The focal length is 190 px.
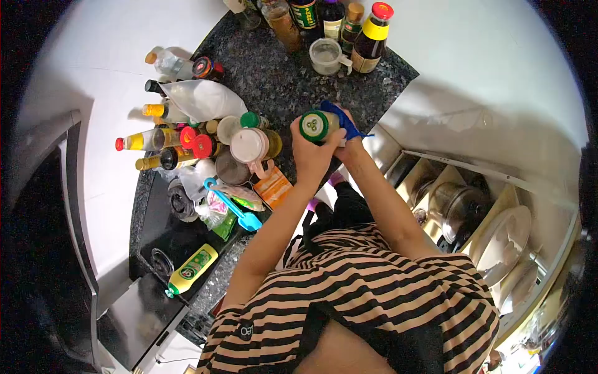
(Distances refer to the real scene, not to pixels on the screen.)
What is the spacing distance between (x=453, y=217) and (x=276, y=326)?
2.060 ft

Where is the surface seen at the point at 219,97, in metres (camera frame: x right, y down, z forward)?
(-0.200, -0.228, 0.398)

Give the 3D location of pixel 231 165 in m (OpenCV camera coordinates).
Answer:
(-0.208, -0.075, 0.546)

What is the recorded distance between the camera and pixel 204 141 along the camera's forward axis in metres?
0.446

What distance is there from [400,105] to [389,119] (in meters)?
0.165

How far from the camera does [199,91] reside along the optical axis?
0.381 m

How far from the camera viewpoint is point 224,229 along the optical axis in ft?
1.968

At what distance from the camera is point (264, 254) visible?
316 mm

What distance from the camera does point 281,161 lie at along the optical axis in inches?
21.48

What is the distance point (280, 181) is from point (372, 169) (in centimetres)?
26.6

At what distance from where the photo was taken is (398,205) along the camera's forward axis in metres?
0.368

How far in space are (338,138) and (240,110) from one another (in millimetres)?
297

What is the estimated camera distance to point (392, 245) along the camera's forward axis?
0.369 metres

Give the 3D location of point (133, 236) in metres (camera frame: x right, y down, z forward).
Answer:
(-0.954, 0.262, 0.753)

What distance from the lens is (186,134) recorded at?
1.538 feet

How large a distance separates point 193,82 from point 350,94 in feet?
1.378

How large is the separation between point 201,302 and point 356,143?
3.409 ft

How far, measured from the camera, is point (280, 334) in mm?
176
